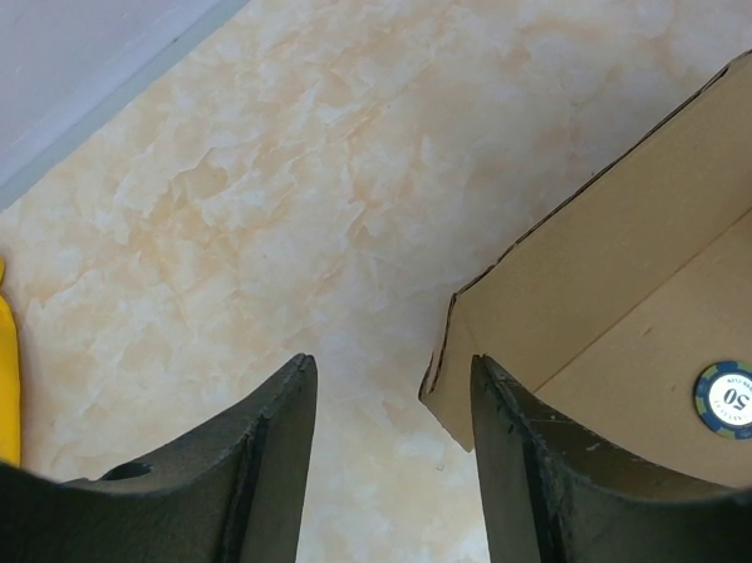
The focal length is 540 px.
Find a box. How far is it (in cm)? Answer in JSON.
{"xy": [702, 262], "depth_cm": 29.7}
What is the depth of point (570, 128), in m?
0.32
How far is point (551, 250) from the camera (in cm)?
16.3
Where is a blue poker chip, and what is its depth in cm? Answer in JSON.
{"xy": [732, 391], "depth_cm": 28.0}
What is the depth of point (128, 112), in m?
0.35
